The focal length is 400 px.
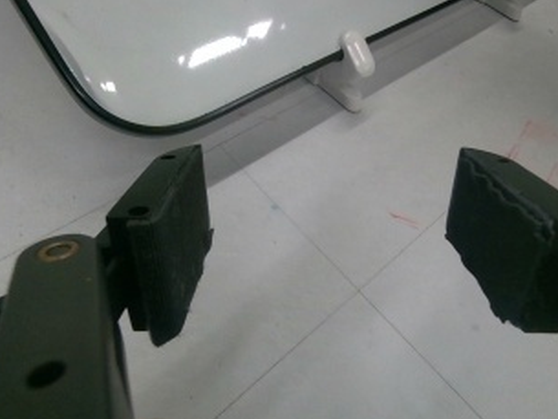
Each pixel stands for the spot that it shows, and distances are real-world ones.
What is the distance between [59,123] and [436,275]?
180 mm

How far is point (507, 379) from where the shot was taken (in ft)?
0.45

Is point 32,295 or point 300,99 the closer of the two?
point 32,295

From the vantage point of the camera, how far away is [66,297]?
65 mm

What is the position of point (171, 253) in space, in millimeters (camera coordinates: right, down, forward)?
(-22, 9, 82)

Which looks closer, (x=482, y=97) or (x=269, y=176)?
(x=269, y=176)

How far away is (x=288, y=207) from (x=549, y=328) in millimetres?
110

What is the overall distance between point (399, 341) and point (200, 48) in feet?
0.44

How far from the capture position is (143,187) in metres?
0.09

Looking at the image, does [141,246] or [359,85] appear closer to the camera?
[141,246]

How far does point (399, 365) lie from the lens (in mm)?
139

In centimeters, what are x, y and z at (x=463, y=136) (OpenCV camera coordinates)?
(9.9, -3.9, 20.7)

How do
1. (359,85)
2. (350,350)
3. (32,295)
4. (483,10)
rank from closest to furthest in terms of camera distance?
(32,295), (350,350), (359,85), (483,10)

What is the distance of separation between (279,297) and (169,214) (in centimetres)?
7.8

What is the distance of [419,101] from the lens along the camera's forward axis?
0.22 m

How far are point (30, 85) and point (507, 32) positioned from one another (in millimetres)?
296

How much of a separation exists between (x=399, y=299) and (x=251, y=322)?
5.8 cm

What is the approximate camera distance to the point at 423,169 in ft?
0.63

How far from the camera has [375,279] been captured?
0.515 ft

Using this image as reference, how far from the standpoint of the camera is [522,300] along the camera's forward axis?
0.258 feet

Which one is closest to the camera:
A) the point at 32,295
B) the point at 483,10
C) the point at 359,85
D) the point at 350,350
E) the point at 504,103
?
the point at 32,295

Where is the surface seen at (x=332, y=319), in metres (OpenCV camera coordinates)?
(0.020, 0.041, 0.147)

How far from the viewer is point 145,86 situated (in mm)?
146
